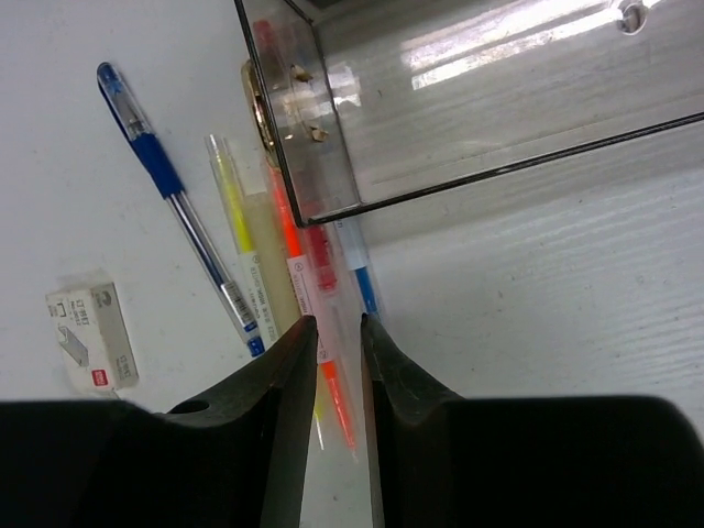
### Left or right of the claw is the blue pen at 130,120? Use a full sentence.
Aligning the TCP with the blue pen at 130,120 requires a shift to the left.

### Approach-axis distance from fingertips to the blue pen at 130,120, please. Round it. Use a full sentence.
Measured along the approach axis, the fingertips are short of the blue pen at 130,120 by 9 cm.

